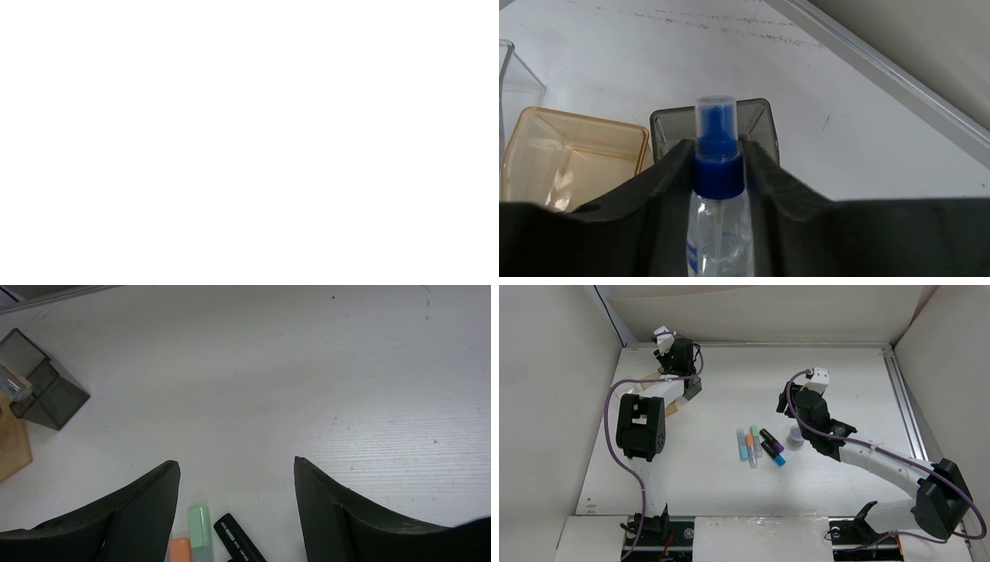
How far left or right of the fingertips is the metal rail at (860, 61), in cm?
13.4 cm right

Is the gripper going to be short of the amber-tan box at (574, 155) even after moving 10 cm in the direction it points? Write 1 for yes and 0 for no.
0

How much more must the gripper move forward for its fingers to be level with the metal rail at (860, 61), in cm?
15.5 cm

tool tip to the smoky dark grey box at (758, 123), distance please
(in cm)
6.9 cm

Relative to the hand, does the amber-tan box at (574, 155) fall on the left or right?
left

